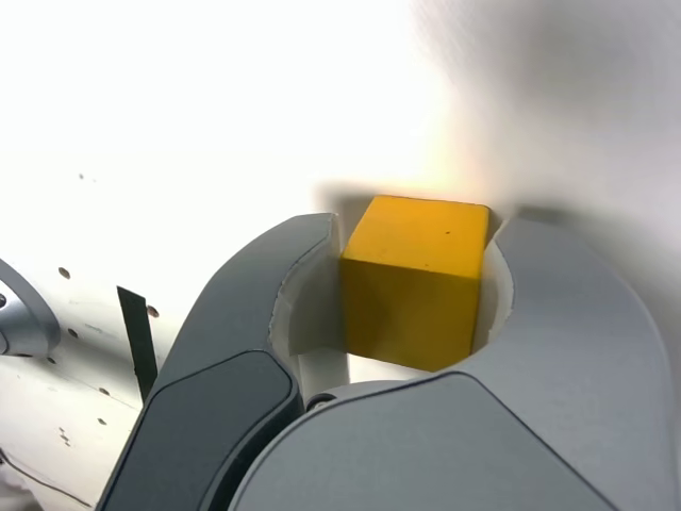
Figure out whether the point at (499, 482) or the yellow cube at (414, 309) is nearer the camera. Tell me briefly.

The point at (499, 482), it seems.

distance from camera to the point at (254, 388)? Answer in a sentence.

The depth is 69 mm.

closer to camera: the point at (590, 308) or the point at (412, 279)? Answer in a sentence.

I'd say the point at (590, 308).

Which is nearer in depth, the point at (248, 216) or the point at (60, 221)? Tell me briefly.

Should be the point at (248, 216).

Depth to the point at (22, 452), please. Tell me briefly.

Estimated at 565 mm.

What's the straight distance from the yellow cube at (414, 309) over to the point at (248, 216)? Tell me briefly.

Best guess: 93 mm.

